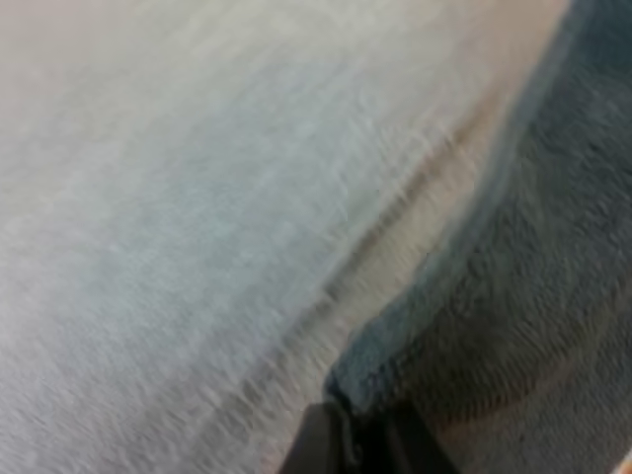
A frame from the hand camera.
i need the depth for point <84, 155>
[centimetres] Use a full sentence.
Relative to the camera, point <84, 155> sits at a depth of 36.6 cm.
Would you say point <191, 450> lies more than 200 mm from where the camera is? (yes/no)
Yes
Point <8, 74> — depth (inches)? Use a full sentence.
Along the camera's viewing axis, point <8, 74> is 14.6 in out.
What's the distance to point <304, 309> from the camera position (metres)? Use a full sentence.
From the lens, point <304, 309> is about 0.360 m away.
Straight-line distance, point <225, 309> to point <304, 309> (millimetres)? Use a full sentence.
As the crow flies, point <225, 309> to point <304, 309> is 47 mm.
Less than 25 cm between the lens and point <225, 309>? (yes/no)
No
